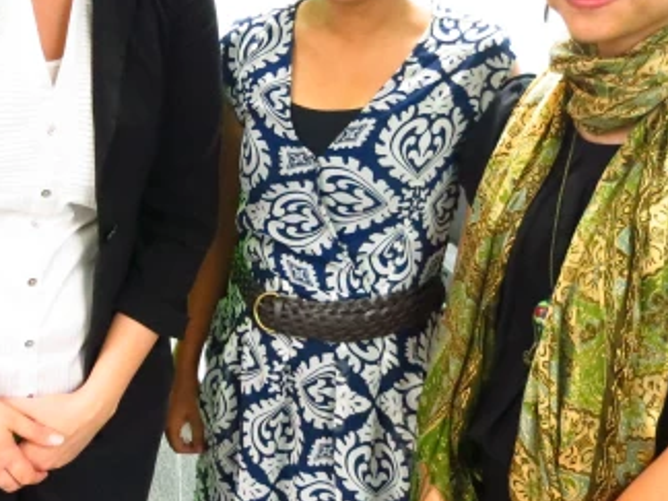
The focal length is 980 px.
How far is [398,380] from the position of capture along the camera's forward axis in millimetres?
1194

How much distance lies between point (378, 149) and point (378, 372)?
0.27 m

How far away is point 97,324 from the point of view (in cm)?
106

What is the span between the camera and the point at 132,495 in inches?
46.5

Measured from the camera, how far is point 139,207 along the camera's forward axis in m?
1.07

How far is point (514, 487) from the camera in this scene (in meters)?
1.05

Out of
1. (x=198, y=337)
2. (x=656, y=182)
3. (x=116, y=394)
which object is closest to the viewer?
(x=656, y=182)

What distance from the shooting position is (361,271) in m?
1.14

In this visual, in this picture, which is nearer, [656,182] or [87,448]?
[656,182]

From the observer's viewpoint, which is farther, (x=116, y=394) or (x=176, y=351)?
(x=176, y=351)

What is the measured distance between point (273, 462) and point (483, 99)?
508 millimetres

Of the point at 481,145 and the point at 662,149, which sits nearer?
the point at 662,149

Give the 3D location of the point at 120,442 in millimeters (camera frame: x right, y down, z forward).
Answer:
(-248, 221, 1143)

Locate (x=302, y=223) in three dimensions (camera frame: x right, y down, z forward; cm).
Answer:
(-4, -3, 114)

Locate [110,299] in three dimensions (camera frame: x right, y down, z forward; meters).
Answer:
(-0.24, 0.05, 1.06)

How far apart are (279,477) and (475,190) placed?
0.43 meters

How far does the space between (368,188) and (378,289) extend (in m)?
0.12

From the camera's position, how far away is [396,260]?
115 cm

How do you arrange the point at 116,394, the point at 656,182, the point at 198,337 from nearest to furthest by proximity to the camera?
the point at 656,182 → the point at 116,394 → the point at 198,337

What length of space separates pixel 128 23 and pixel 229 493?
632mm

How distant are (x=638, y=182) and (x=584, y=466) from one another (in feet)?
0.92

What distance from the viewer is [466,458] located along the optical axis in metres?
1.16

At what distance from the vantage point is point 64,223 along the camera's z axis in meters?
1.01
